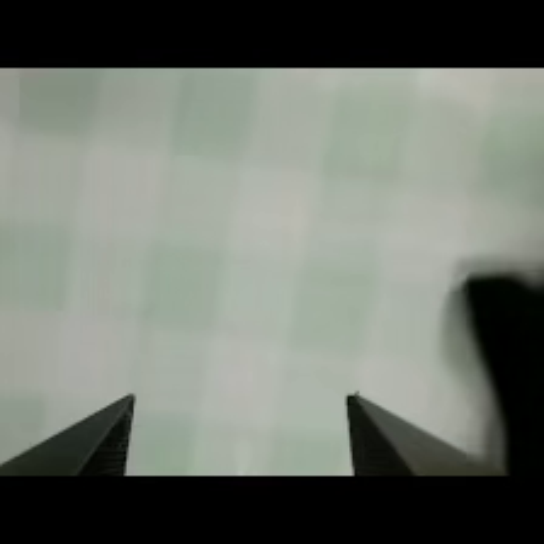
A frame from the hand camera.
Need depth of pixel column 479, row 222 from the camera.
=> The depth is 11.5 in.
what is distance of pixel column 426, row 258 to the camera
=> The camera is 11.6 in from pixel column 426, row 258.
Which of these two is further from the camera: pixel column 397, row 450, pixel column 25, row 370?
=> My answer is pixel column 25, row 370.
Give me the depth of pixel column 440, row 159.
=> Depth: 11.4 in.
